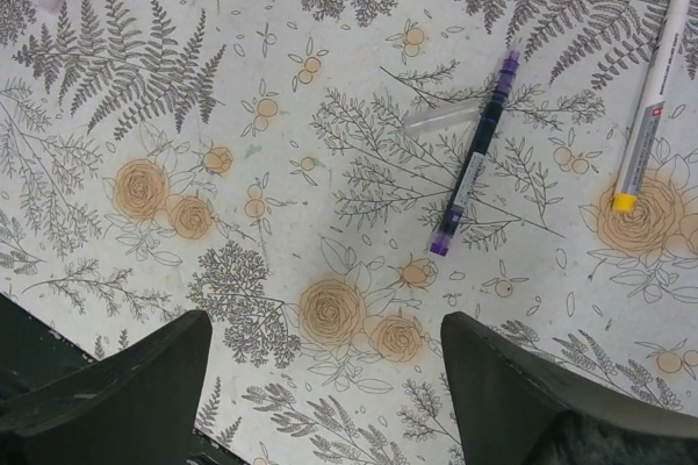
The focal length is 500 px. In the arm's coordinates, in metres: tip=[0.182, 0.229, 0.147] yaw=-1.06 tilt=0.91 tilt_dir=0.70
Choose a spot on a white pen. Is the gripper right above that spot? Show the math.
White pen: at (649, 92)
Going straight down, the gripper lands at: (386, 294)
Gap right in the image ≈ 0.133 m
Gap up in the image ≈ 0.102 m
Image right, in the arm's axes = (cos(yaw), sin(yaw)) = (cos(-1.06), sin(-1.06)) = (0.489, -0.872)
Image up, in the arm's axes = (-sin(yaw), cos(yaw)) = (0.872, 0.489)
Move = gap right × image right + gap up × image up = 0.133 × (0.489, -0.872) + 0.102 × (0.872, 0.489) = (0.154, -0.066) m
New position = tip + move = (0.182, 0.229) + (0.154, -0.066) = (0.336, 0.163) m
Length of the move = √(0.154² + (-0.066)²) = 0.168 m
Lined up (within 0.02 m)? 0.168 ≥ 0.02, so no
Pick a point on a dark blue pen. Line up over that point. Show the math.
Dark blue pen: at (475, 156)
Going straight down, the gripper lands at: (386, 294)
Gap right in the image ≈ 0.049 m
Gap up in the image ≈ 0.075 m
Image right, in the arm's axes = (cos(yaw), sin(yaw)) = (cos(-1.06), sin(-1.06)) = (0.489, -0.872)
Image up, in the arm's axes = (-sin(yaw), cos(yaw)) = (0.872, 0.489)
Move = gap right × image right + gap up × image up = 0.049 × (0.489, -0.872) + 0.075 × (0.872, 0.489) = (0.089, -0.006) m
New position = tip + move = (0.182, 0.229) + (0.089, -0.006) = (0.271, 0.223) m
Length of the move = √(0.089² + (-0.006)²) = 0.089 m
Already lined up (within 0.02 m)? 0.089 ≥ 0.02, so no
